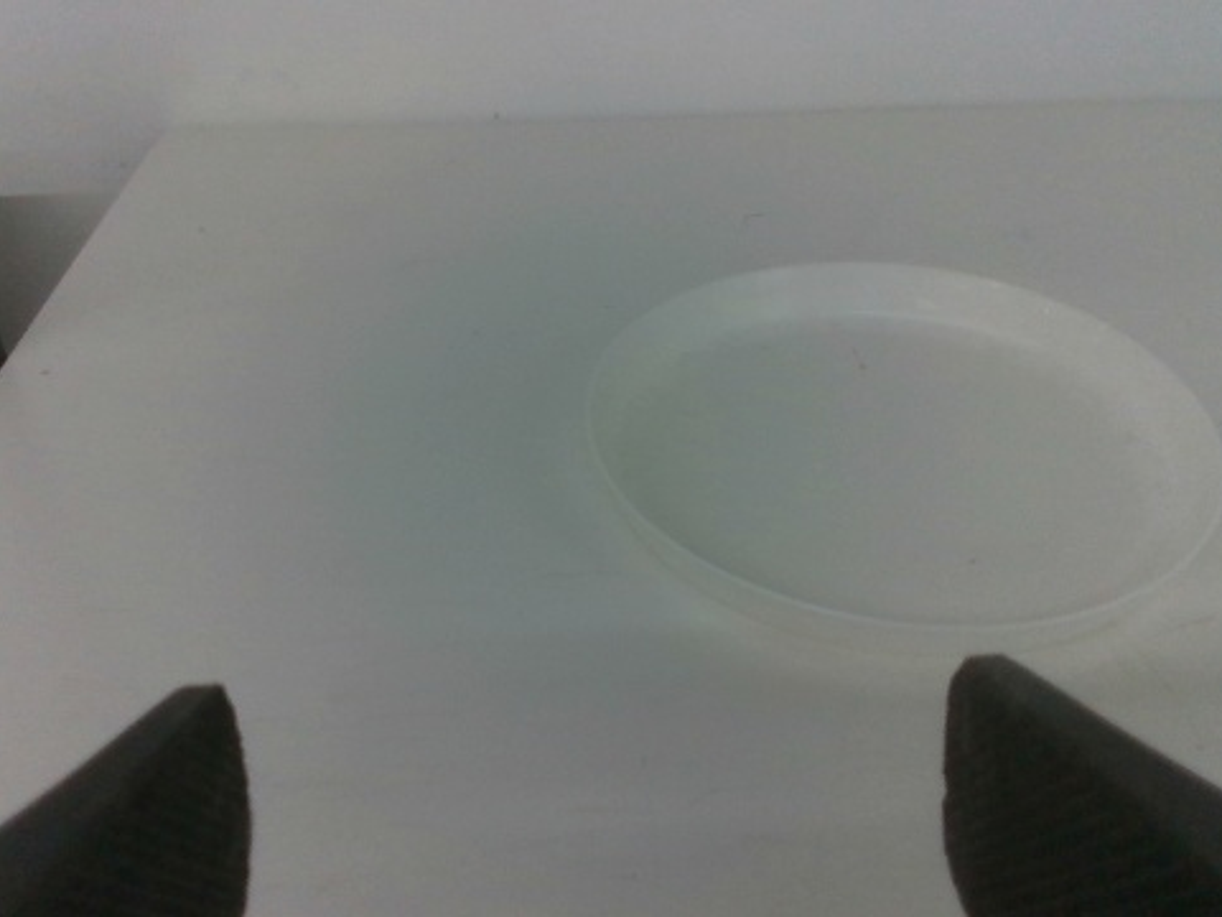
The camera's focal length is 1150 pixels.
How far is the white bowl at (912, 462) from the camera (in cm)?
34.3
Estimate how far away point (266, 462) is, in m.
0.378
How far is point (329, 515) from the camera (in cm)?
35.5
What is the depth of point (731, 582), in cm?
30.8
